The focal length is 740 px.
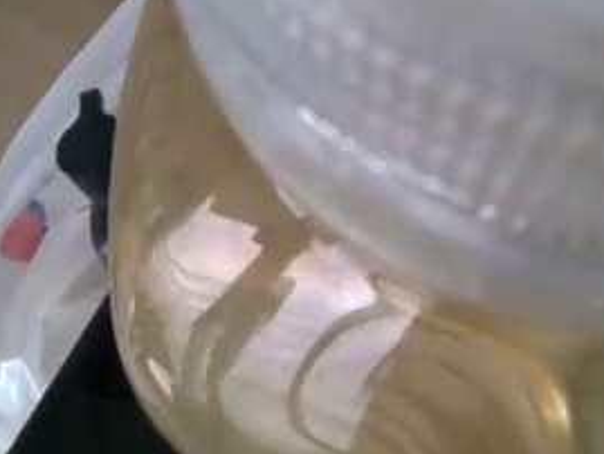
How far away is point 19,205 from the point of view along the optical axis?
32.9 cm

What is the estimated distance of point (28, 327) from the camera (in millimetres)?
332

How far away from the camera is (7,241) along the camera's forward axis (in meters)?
0.328

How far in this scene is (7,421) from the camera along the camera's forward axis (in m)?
0.307

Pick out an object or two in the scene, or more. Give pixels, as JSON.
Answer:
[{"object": "bottle", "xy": [533, 259]}]
